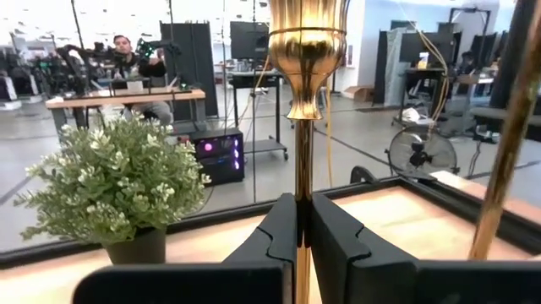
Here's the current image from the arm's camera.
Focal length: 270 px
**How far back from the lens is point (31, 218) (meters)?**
2.089 meters

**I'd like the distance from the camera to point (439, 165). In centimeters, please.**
246.4 centimeters

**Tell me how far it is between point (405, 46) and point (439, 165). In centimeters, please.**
251.4 centimeters

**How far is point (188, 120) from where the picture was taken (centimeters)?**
291.9 centimeters

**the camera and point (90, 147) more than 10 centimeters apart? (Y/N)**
Y

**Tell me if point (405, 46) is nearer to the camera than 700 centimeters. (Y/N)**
Y

